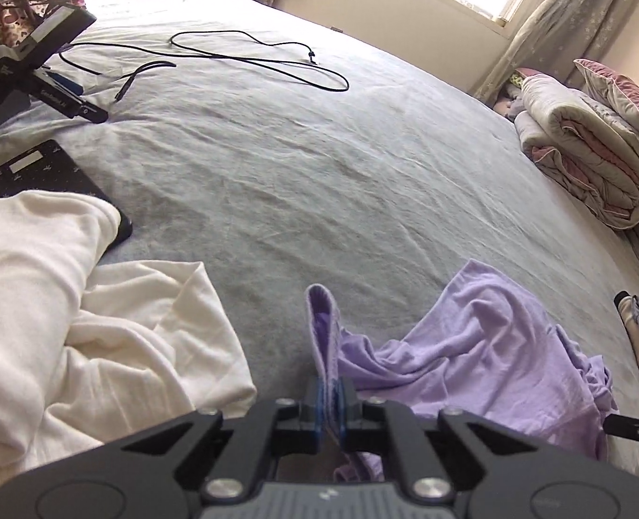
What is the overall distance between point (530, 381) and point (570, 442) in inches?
2.59

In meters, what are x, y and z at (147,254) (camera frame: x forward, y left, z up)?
(0.223, 0.117, 0.006)

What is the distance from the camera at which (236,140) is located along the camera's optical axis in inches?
14.50

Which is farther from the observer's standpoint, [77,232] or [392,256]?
[392,256]

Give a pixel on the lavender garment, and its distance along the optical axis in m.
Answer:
(489,347), 0.253 m

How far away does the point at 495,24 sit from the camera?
177.9 centimetres

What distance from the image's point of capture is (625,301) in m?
0.476

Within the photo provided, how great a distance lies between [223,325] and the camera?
0.633 feet

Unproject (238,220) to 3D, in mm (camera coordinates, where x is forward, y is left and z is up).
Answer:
(276, 64, 32)

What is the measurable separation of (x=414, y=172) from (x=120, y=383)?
434 millimetres

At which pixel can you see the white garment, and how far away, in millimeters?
(71, 309), 140 millimeters

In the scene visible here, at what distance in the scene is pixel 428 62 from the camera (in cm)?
209.3

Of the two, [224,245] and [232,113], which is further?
[232,113]

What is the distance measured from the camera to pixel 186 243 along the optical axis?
0.239 m

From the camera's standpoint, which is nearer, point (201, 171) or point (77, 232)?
point (77, 232)

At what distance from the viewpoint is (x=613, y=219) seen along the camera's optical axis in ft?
2.830

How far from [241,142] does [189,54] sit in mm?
333

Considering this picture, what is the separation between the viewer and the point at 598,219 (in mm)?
883

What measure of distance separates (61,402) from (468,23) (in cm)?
263.1
